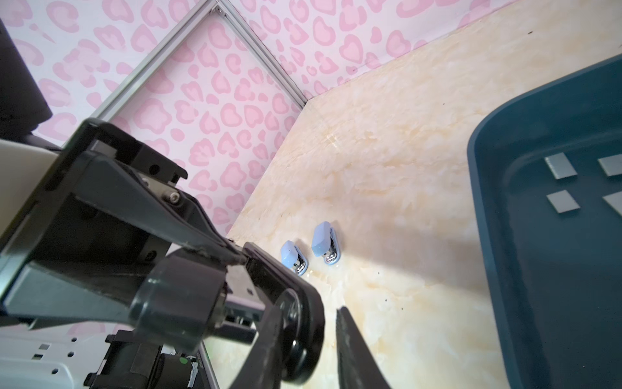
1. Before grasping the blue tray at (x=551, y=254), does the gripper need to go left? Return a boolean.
False
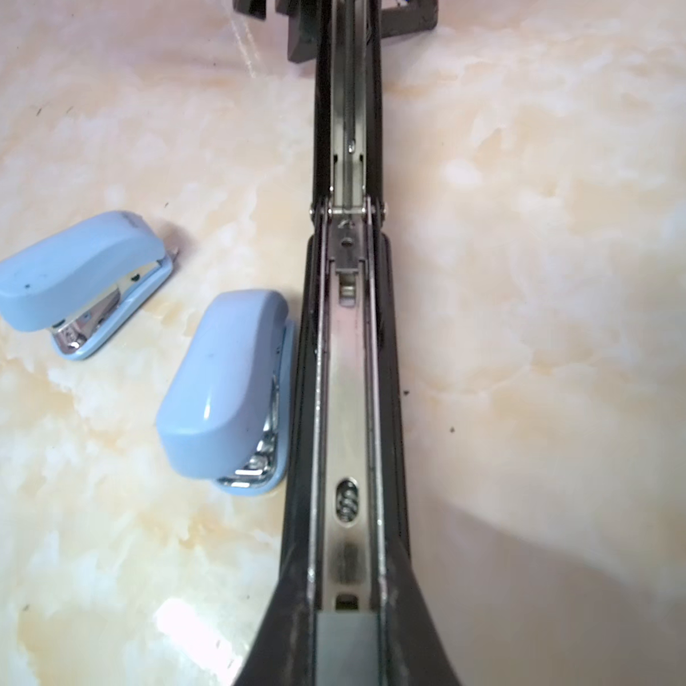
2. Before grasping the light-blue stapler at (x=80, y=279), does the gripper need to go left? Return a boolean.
True
